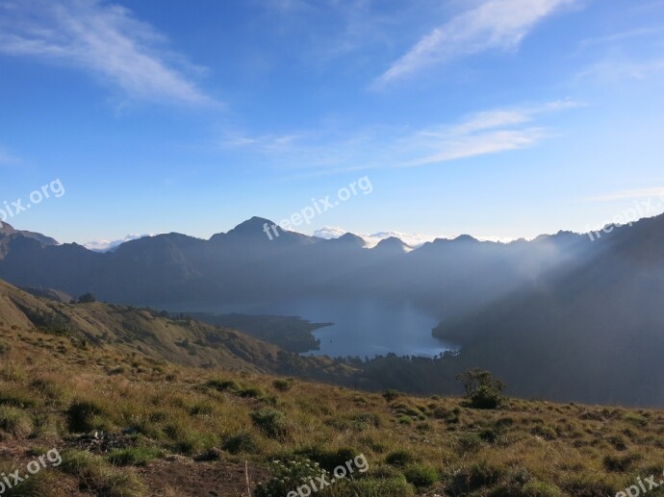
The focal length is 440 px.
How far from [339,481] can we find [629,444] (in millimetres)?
10903

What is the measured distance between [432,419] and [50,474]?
12.8 metres

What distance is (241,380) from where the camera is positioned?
54.4 ft

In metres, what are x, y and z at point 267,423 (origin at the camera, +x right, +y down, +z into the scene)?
(-1.47, 3.99, 10.07)

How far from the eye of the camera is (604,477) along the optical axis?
7317 mm

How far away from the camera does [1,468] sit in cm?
507

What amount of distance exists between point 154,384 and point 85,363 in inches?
182

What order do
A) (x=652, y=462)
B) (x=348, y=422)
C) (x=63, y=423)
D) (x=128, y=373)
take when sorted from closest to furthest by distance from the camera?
(x=63, y=423), (x=652, y=462), (x=348, y=422), (x=128, y=373)

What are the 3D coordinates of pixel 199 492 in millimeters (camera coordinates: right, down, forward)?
(-1718, 3186, 5791)

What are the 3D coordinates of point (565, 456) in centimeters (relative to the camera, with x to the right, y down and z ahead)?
(507, 453, 953)

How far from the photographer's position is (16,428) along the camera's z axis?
7120 mm

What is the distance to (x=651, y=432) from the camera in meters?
14.5

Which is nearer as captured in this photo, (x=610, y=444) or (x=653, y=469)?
(x=653, y=469)

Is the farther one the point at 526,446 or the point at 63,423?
the point at 526,446

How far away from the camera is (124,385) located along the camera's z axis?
1127cm

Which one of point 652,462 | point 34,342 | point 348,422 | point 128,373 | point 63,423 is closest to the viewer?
point 63,423

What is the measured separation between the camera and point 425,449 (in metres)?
9.07

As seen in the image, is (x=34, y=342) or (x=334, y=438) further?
(x=34, y=342)

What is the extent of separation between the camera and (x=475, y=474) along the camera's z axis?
722 cm

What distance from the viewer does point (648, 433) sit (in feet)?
46.4

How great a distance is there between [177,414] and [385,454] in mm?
4229

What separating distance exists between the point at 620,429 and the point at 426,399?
8.00 m

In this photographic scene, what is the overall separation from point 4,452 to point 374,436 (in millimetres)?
6578
